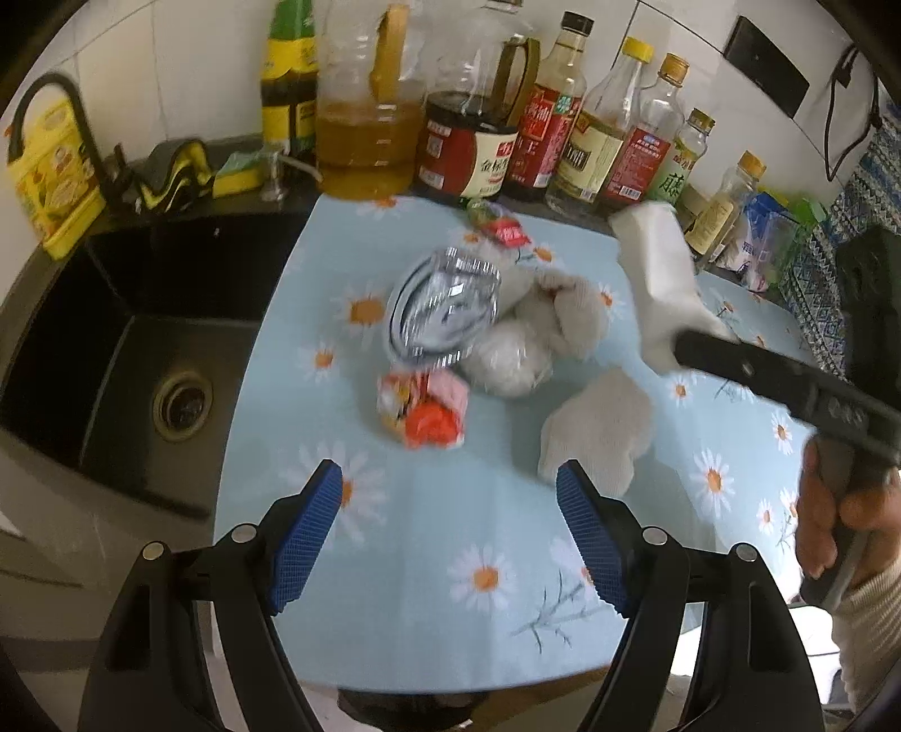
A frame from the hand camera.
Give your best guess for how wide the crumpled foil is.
50 mm

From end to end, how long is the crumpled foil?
72 mm

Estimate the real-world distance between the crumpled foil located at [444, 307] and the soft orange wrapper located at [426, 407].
54 mm

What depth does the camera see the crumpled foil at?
172 mm

